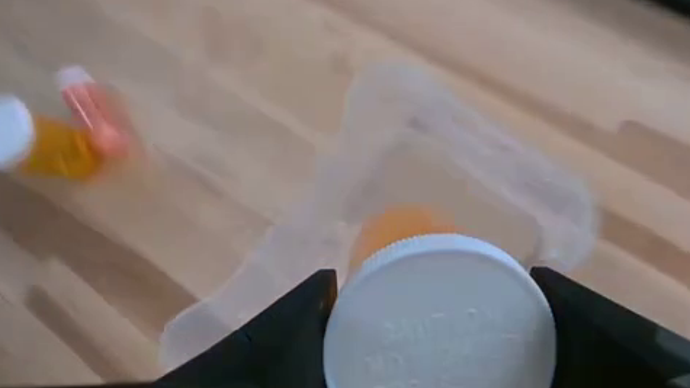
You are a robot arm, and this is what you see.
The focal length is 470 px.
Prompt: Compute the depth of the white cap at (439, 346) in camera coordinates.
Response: 86 millimeters

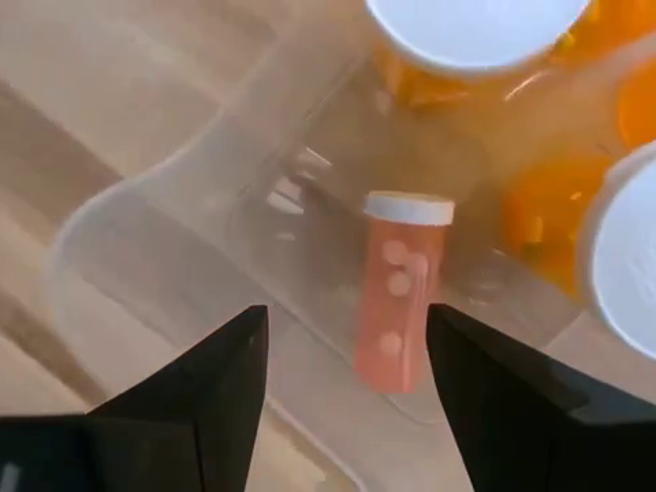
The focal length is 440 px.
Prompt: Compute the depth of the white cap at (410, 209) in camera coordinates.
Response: 134 millimeters

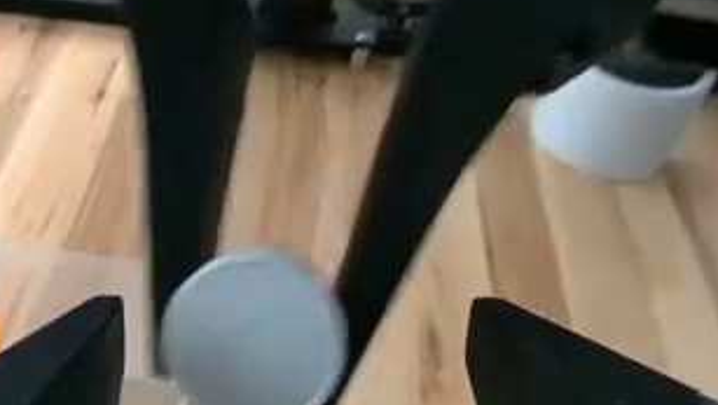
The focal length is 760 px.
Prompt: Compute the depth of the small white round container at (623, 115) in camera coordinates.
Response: 501 millimeters

